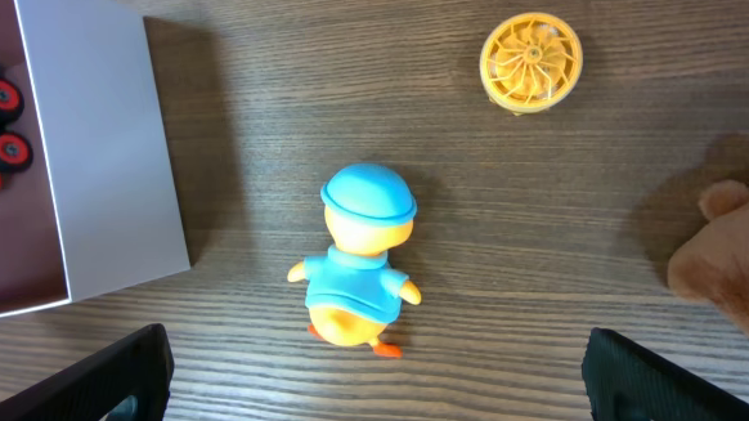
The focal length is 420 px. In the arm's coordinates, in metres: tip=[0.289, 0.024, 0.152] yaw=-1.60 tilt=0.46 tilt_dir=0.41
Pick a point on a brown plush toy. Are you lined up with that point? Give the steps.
Brown plush toy: at (732, 269)
Where the gripper would land: (438, 247)
Error right in the image ≈ 0.131 m
Error up in the image ≈ 0.001 m
Image right, in the arm's axes = (cos(yaw), sin(yaw)) = (cos(-1.60), sin(-1.60)) = (-0.029, -1.000)
Image up, in the arm's axes = (-sin(yaw), cos(yaw)) = (1.000, -0.029)
Move = error right × image right + error up × image up = 0.131 × (-0.029, -1.000) + 0.001 × (1.000, -0.029) = (-0.003, -0.131) m
Target = tip + move = (0.289, 0.024) + (-0.003, -0.131) = (0.286, -0.107) m
Length of the move = √((-0.003)² + (-0.131)²) = 0.131 m
Lined up (within 0.02 m)? 0.131 ≥ 0.02, so no
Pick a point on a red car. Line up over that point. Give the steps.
Red car: at (3, 151)
Where the gripper would land: (438, 247)
Error right in the image ≈ -0.322 m
Error up in the image ≈ 0.063 m
Image right, in the arm's axes = (cos(yaw), sin(yaw)) = (cos(-1.60), sin(-1.60)) = (-0.029, -1.000)
Image up, in the arm's axes = (-sin(yaw), cos(yaw)) = (1.000, -0.029)
Move = error right × image right + error up × image up = -0.322 × (-0.029, -1.000) + 0.063 × (1.000, -0.029) = (0.072, 0.320) m
Target = tip + move = (0.289, 0.024) + (0.072, 0.320) = (0.361, 0.344) m
Length of the move = √(0.072² + 0.320²) = 0.328 m
Lined up to begin with (within 0.02 m)? 0.328 ≥ 0.02, so no
